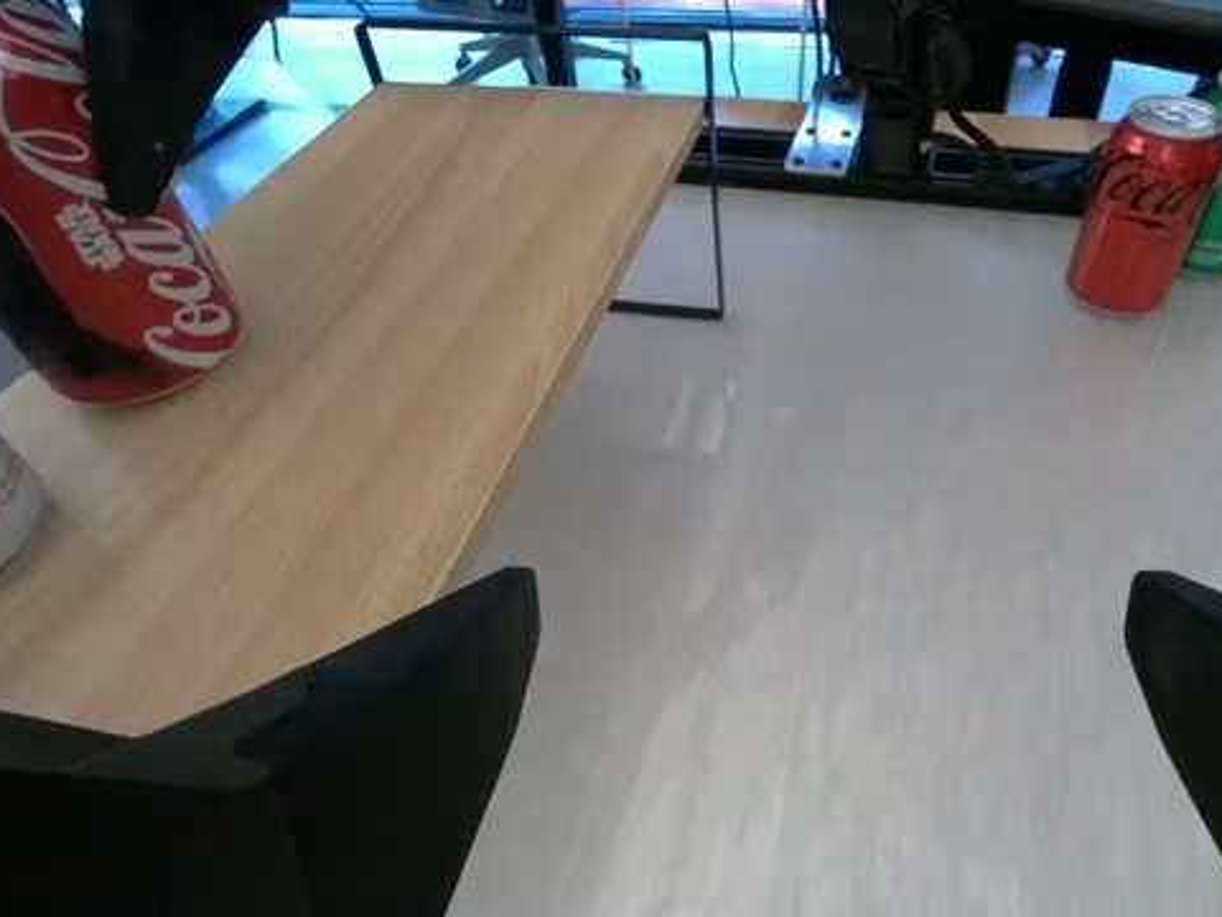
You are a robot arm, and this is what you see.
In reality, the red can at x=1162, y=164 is 2.5 inches wide.
